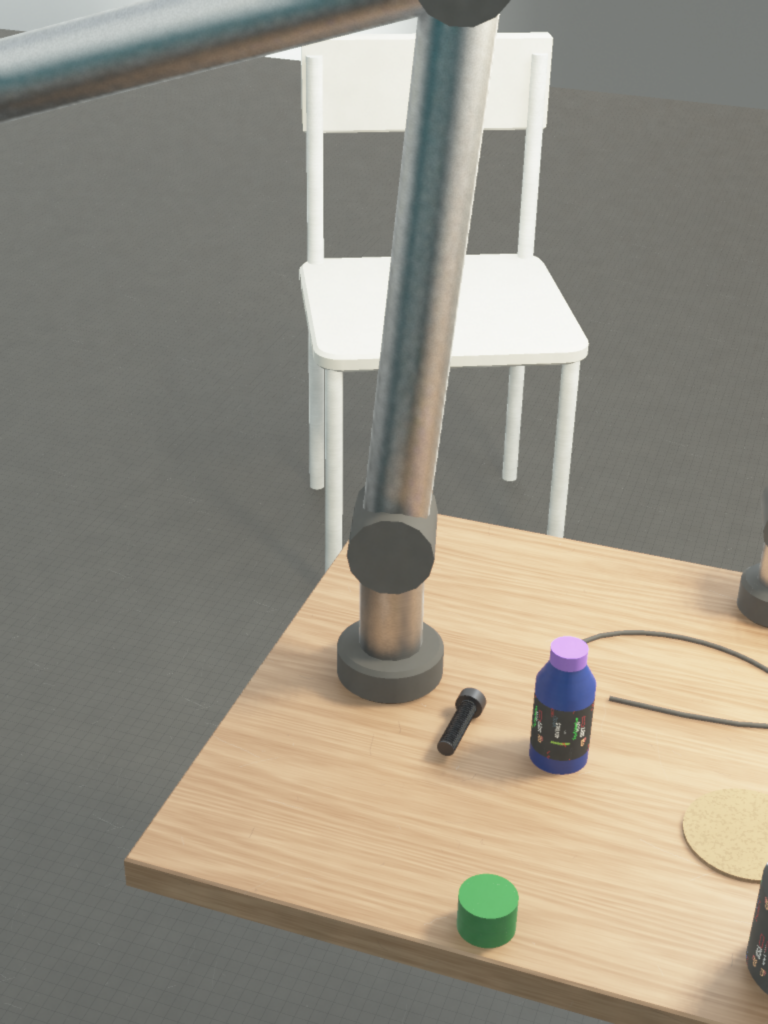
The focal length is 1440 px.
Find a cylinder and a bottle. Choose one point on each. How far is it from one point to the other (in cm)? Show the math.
Cylinder: pixel (487, 910), depth ≈ 102.0 cm
Bottle: pixel (563, 709), depth ≈ 115.5 cm
Gap across the image ≈ 14.3 cm
Depth gap = 115.5 - 102.0 = 13.5 cm
Distance = √(gap across the image² + depth gap²) = √(14.3² + 13.5²) = 19.7 cm
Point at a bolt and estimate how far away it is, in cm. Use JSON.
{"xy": [461, 719], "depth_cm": 121.9}
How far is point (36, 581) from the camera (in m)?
2.501
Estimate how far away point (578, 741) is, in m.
1.175
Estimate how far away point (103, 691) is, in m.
2.242
